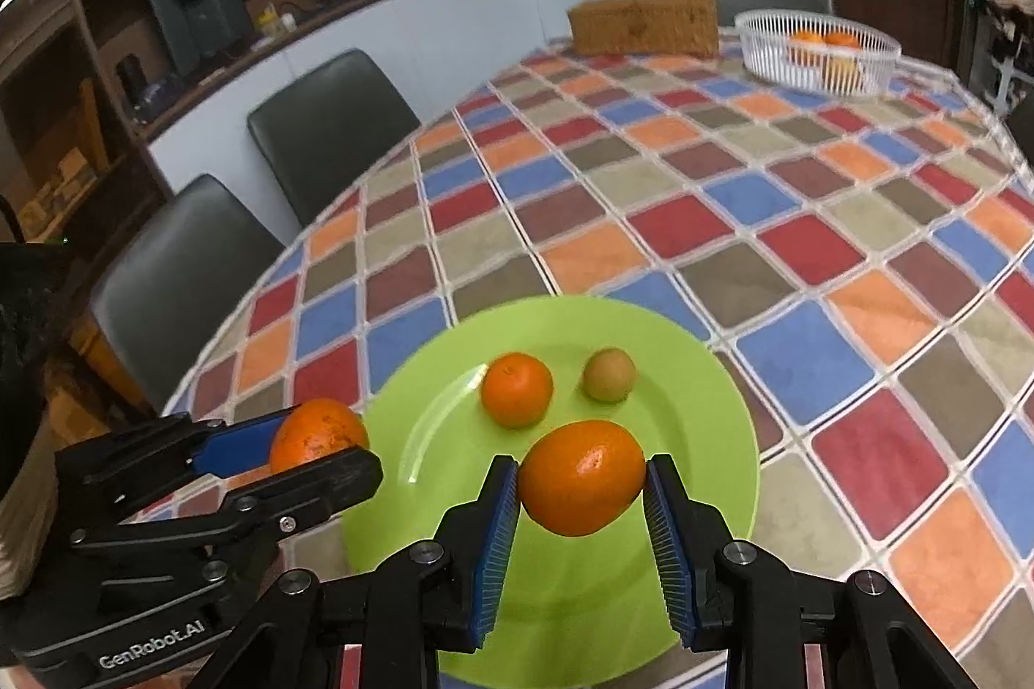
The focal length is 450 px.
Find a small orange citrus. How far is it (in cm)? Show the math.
Pixel: (581, 474)
Endpoints: (527, 512), (635, 440)
Size in the image = sqrt((635 - 527)**2 + (512 - 440)**2) = 130 px
True size ~ 3.6 cm
Depth = focal length * true size / size in the image = 450 * 3.6 / 130 = 12.5 cm
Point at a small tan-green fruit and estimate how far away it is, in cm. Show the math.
Pixel: (609, 374)
Endpoints: (609, 348), (609, 403)
Size in the image = 403 - 348 = 55 px
True size ~ 2.9 cm
Depth = focal length * true size / size in the image = 450 * 2.9 / 55 = 23.7 cm
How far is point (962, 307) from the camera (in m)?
0.24
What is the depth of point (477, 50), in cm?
128.8
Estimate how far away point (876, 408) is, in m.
0.22
